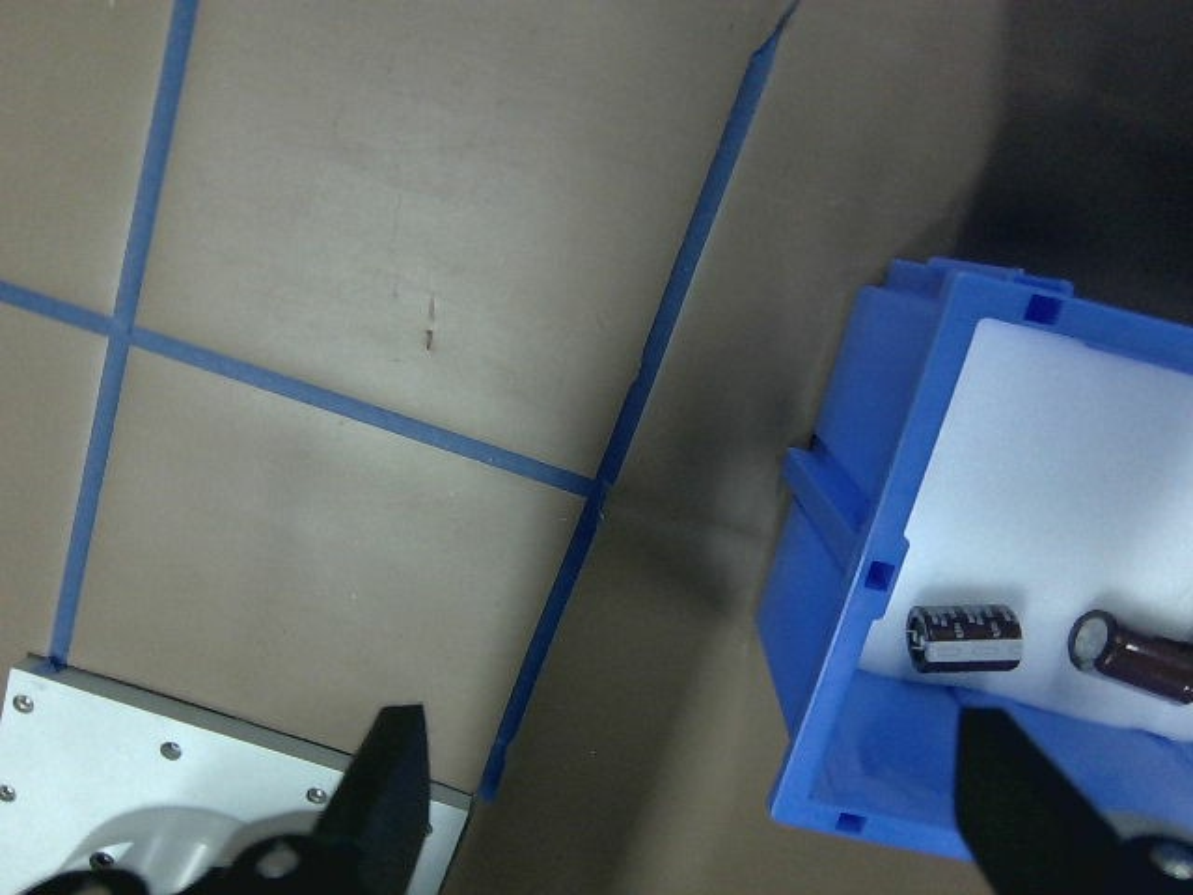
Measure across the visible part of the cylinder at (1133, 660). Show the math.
True span ≈ 2.3 cm
Edges: (1126, 683), (1142, 635)
Span in the image = √((1142 - 1126)² + (683 - 635)²) = 51 px
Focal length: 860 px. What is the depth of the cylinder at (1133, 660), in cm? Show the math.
Distance from the camera = focal length × true span / span in the image = 860 × 2.3 / 51 = 38.8 cm
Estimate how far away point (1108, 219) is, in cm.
38.5
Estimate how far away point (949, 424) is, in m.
0.39
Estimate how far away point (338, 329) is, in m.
0.41
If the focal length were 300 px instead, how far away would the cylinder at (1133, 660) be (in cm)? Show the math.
Distance from the camera = focal length × true span / span in the image = 300 × 2.3 / 51 = 13.5 cm
